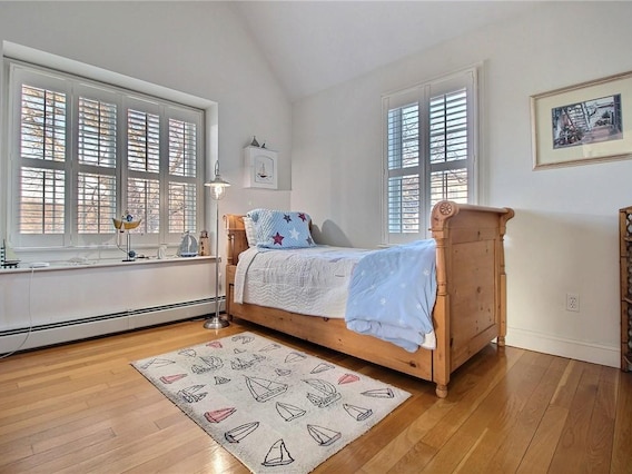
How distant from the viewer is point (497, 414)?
1.53 metres

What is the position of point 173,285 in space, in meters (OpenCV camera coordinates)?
(-1.29, 0.44, 2.93)

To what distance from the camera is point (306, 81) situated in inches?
146

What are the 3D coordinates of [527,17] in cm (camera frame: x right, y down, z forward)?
(146, -152, 237)

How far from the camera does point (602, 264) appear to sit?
2127 mm

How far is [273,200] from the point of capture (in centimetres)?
384

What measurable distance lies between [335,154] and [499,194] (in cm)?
166

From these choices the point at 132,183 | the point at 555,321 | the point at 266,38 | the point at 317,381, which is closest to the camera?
the point at 317,381

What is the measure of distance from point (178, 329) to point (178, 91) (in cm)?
216

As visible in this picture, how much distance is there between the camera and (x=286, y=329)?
248 centimetres

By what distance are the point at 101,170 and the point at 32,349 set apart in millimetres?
1462

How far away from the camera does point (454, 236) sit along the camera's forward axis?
5.93 feet

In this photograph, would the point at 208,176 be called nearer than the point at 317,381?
No

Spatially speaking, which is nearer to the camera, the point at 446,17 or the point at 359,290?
the point at 359,290

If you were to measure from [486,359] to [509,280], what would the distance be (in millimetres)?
613

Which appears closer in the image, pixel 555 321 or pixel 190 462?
pixel 190 462

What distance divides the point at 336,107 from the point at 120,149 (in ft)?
7.08

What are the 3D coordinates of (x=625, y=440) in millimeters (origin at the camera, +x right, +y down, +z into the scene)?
(1209, 794, 1357)

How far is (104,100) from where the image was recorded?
2.78 metres

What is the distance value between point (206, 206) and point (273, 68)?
179 cm

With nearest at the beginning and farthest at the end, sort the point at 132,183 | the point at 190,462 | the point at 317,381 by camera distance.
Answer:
the point at 190,462 → the point at 317,381 → the point at 132,183

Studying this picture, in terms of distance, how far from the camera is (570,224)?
2.22 meters

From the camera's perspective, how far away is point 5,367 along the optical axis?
75.7 inches
